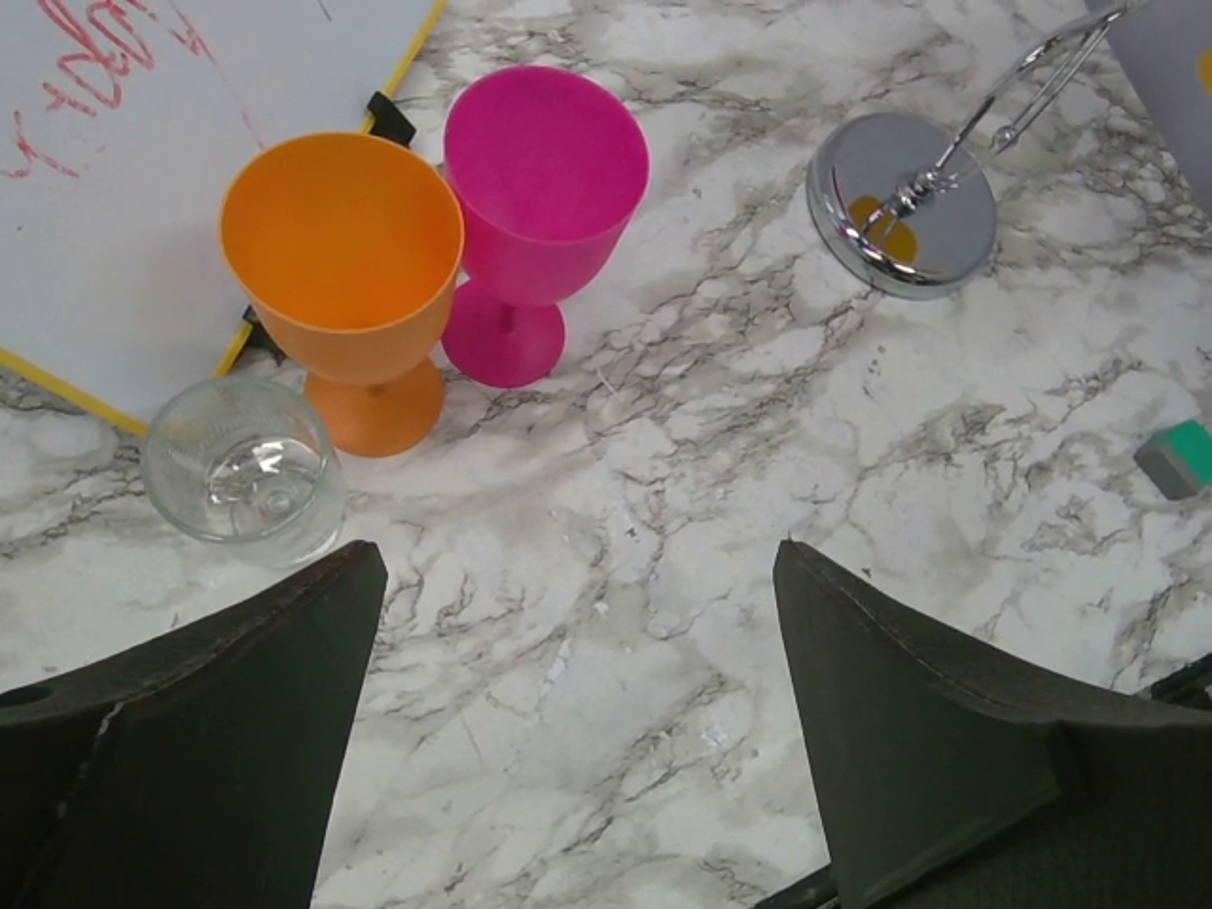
Width of the orange goblet please. Reply in plain English.
Looks like 3.2 inches.
